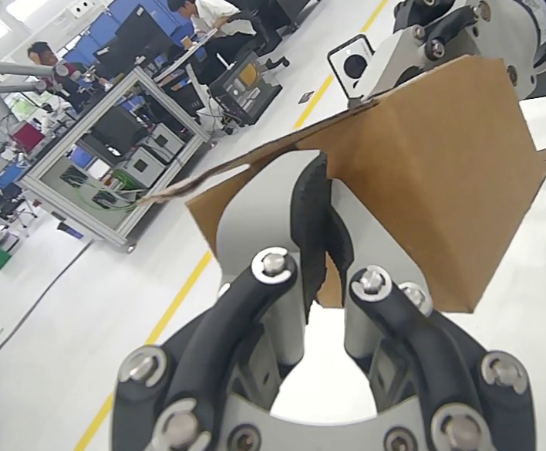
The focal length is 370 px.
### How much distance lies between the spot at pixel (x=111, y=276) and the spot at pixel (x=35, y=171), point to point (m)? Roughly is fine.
0.90

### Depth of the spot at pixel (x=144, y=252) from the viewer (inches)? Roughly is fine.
110

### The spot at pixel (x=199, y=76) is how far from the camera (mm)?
3067

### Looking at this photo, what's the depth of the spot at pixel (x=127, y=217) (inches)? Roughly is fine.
117

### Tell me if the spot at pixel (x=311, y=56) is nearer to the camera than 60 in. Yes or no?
No.

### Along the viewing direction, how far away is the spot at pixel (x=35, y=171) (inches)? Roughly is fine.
103

